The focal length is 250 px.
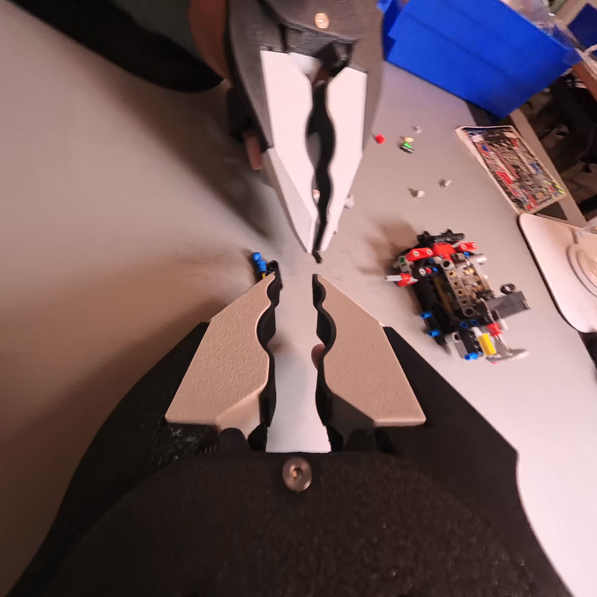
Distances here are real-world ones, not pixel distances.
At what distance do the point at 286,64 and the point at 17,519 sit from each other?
0.23m

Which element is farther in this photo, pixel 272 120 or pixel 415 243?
pixel 415 243

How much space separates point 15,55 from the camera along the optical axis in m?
0.17

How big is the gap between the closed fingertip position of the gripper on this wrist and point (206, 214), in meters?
0.08

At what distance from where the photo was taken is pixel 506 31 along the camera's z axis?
1.101 feet

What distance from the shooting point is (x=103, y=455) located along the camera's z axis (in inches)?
2.19

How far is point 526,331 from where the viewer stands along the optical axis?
0.26 meters

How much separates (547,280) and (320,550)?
1.328 ft

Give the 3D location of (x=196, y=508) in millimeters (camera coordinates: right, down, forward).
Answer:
(-18, 38, 45)

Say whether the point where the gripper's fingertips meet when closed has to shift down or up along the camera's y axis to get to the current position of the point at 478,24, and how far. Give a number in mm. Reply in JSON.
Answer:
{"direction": "up", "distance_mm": 346}

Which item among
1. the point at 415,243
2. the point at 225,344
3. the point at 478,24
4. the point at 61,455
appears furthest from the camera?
the point at 478,24

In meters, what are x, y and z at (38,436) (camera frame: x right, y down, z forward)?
(-0.114, 0.061, 0.110)

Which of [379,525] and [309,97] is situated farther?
[309,97]

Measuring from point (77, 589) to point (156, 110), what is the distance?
0.851ft

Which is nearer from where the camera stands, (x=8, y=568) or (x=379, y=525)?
(x=379, y=525)

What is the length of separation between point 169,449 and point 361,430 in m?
0.04

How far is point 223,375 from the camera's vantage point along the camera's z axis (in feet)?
0.24

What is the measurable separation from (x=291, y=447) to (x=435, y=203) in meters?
0.29

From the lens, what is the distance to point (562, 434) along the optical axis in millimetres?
224

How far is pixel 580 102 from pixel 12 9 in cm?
213.5

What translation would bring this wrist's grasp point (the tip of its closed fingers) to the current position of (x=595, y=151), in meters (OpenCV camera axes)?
(1.429, -0.691, 1.052)

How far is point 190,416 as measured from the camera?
0.06m

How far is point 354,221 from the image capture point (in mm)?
230

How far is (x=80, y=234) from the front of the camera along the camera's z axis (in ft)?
0.48

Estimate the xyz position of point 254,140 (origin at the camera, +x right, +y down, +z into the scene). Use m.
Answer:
(-0.026, -0.092, 0.147)

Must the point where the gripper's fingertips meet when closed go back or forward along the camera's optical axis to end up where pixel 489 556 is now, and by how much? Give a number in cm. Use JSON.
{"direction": "back", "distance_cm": 11.3}

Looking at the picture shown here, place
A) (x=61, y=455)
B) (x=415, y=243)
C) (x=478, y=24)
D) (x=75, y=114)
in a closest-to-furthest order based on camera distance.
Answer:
(x=61, y=455) < (x=75, y=114) < (x=415, y=243) < (x=478, y=24)
